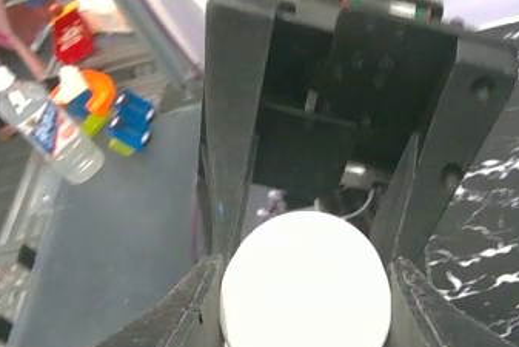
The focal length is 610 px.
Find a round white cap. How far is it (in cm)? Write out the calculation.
Position in the image: (305, 284)
Edges: (222, 303), (390, 303)
Size in pixels = 390 - 222 = 168 px
Actual size ≈ 3.7 cm
Distance from the camera = focal length × actual size / size in pixels = 610 × 3.7 / 168 = 13.4 cm
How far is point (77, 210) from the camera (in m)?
0.88
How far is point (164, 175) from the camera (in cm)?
85.8
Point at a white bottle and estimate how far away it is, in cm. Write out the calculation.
Position in the image: (25, 104)
Edges: (26, 138), (57, 106)
Size in pixels = √((57 - 26)² + (138 - 106)²) = 45 px
Actual size ≈ 6.0 cm
Distance from the camera = focal length × actual size / size in pixels = 610 × 6.0 / 45 = 81.3 cm
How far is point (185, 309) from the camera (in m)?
0.11
